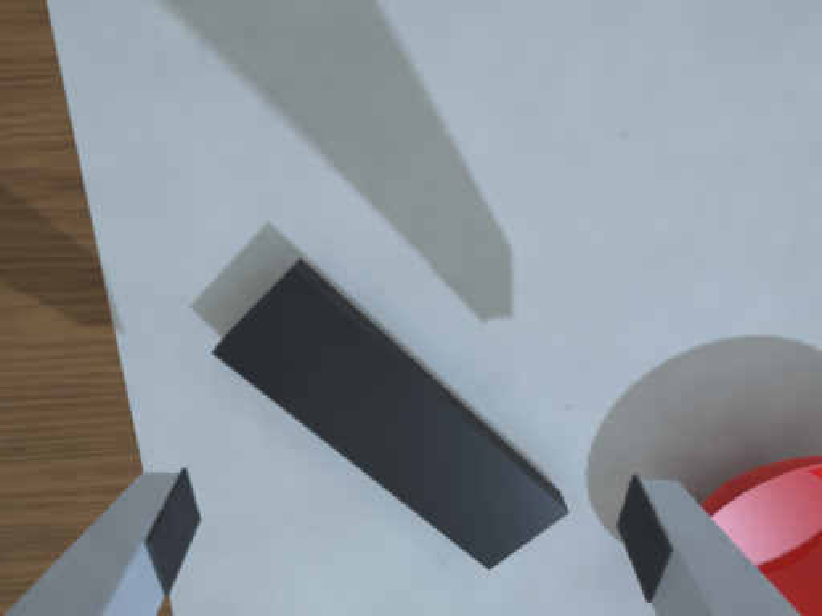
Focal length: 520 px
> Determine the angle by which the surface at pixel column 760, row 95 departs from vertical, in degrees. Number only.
90
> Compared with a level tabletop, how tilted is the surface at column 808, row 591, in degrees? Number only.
43
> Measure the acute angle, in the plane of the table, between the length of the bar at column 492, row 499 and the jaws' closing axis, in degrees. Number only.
45
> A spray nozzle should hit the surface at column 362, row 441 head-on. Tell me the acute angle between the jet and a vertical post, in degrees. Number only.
0
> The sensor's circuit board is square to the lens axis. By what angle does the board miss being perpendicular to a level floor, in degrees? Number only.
69
